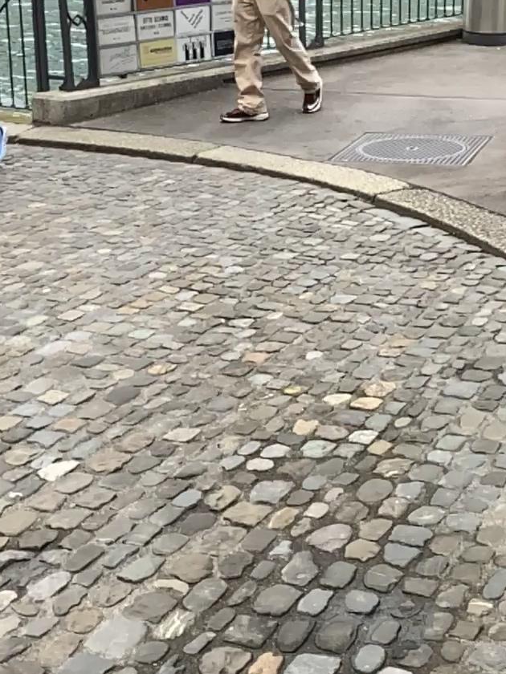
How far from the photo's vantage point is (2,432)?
384 cm

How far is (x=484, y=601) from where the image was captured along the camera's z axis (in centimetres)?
291

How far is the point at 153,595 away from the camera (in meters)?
2.96

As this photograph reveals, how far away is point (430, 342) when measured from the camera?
14.8 feet

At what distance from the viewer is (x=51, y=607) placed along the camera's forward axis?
2915 millimetres

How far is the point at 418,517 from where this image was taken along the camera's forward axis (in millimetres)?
3292

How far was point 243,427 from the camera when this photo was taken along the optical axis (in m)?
3.85
